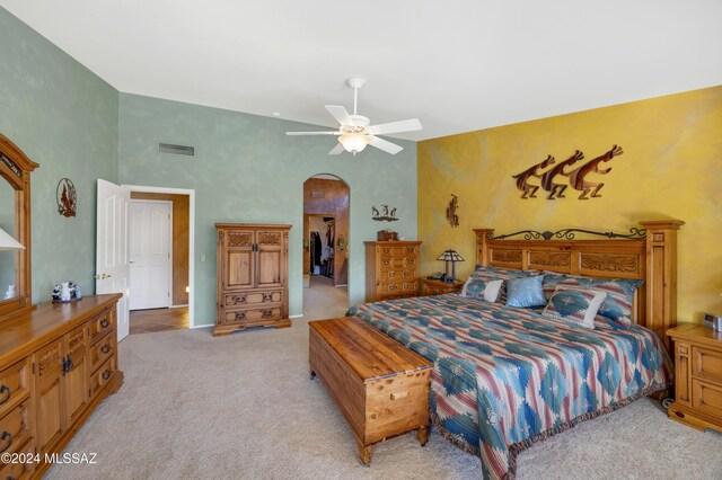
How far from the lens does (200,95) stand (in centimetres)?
438

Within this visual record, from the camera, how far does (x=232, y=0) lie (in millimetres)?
2422

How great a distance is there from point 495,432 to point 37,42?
487 centimetres

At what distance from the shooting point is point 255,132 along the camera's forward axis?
17.0ft

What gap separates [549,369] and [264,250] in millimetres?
3863

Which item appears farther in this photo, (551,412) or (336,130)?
(336,130)

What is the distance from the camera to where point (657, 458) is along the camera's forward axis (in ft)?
7.08

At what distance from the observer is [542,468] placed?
6.69ft

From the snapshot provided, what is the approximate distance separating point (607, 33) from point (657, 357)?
280cm

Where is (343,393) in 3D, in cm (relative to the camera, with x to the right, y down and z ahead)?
(-13, 114, 237)

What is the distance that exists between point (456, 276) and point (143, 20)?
201 inches

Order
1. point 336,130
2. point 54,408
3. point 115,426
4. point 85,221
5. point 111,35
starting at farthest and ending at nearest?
1. point 336,130
2. point 85,221
3. point 111,35
4. point 115,426
5. point 54,408

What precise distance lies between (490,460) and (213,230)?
15.1 feet

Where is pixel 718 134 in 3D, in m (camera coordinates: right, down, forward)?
(3.28, -0.97, 2.94)

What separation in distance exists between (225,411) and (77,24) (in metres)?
3.61

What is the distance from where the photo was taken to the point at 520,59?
307 cm

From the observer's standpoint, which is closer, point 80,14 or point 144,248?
point 80,14

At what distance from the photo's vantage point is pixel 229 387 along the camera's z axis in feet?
10.1

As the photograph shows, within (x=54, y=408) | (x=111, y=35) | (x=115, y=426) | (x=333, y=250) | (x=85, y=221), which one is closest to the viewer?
(x=54, y=408)

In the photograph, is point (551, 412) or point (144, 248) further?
point (144, 248)

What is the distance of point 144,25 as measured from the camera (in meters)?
2.79

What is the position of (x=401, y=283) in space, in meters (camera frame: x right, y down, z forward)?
(0.73, 0.80, 5.88)

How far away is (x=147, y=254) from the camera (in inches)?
239
